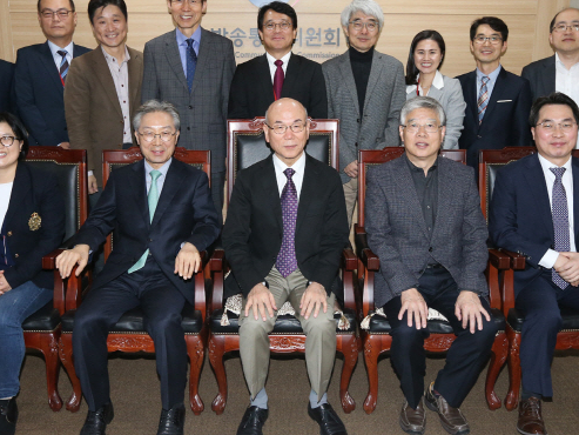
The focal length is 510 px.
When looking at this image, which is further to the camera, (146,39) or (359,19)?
(146,39)

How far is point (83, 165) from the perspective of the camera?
9.73 feet

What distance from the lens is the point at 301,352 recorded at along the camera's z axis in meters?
2.53

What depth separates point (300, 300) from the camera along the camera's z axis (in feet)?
8.42

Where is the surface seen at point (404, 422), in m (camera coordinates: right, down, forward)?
(0.56, 0.99, 2.51)

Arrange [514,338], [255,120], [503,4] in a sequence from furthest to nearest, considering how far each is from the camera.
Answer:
[503,4] → [255,120] → [514,338]

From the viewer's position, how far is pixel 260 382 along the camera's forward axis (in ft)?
8.13

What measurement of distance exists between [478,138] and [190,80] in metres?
1.99

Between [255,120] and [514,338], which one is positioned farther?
[255,120]

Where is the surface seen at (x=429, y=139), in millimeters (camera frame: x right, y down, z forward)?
(705, -395, 2577)

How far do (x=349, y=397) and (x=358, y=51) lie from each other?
2.17 meters

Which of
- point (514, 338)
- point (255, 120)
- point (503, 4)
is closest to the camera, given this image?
point (514, 338)

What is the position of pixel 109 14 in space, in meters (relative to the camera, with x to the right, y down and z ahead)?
(-1.19, -1.34, 3.35)

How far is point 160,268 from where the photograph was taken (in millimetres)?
2690

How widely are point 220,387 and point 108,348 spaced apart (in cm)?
59

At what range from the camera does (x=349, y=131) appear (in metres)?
3.43

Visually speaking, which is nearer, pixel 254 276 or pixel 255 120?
pixel 254 276

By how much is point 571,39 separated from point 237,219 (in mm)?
2694

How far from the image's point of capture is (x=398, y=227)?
2.64m

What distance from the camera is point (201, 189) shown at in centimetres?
277

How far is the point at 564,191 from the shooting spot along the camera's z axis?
2.70 meters

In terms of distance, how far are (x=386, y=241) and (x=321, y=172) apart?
1.63ft

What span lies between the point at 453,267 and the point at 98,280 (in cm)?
184
